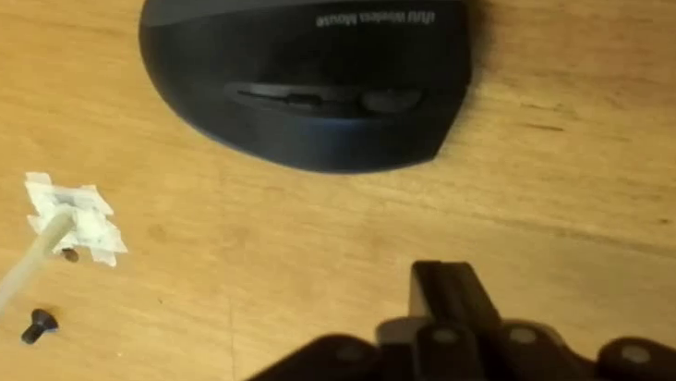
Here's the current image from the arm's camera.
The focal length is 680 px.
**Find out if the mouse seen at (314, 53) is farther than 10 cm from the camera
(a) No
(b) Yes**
b

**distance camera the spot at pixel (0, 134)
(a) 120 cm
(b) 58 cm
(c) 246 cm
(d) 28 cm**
d

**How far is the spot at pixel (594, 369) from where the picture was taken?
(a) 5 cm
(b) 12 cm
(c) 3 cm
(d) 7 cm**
b

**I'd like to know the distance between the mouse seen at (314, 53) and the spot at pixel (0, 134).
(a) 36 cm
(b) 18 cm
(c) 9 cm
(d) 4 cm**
b

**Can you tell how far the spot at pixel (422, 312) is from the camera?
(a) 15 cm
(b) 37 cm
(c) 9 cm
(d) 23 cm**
a

